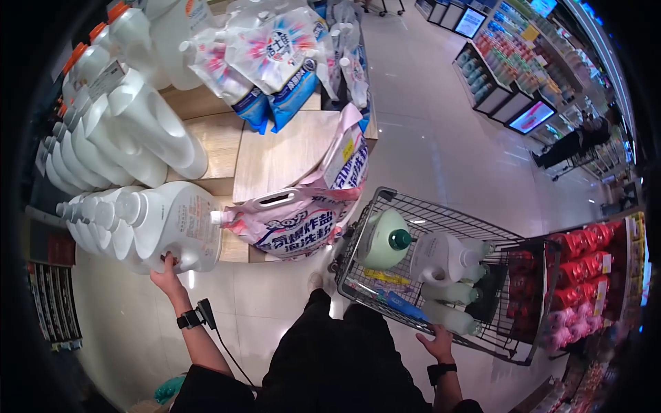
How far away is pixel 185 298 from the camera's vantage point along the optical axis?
33.1 cm

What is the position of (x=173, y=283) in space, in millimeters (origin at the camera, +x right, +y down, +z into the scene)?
(-338, 137, 309)

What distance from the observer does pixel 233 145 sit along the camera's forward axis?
1.500ft

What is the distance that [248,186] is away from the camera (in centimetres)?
44.3

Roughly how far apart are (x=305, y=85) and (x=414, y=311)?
0.85 m

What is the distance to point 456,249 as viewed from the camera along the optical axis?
26.60 inches

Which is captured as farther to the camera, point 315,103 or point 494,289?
point 494,289

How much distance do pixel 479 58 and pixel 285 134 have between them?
2728 mm

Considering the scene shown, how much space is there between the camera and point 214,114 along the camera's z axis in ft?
1.57

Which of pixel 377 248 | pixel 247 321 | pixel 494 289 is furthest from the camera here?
pixel 247 321

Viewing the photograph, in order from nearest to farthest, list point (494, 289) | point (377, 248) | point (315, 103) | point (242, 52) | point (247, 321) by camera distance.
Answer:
point (242, 52)
point (315, 103)
point (377, 248)
point (494, 289)
point (247, 321)

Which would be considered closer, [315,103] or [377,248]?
[315,103]

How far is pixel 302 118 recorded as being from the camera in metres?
0.49

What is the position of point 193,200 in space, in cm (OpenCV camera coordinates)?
(-34.1, -3.4, 40.3)

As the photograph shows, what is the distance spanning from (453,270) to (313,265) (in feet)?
2.96

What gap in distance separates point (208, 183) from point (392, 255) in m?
0.58

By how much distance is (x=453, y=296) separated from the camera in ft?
2.25

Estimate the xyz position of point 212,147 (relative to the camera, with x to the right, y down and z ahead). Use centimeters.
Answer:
(-32.7, -17.1, 44.7)

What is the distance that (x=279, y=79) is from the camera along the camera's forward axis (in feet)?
1.23

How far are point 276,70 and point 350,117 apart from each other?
222 mm

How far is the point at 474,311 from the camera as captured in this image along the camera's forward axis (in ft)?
2.38

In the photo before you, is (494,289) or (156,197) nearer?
(156,197)

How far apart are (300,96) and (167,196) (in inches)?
14.85
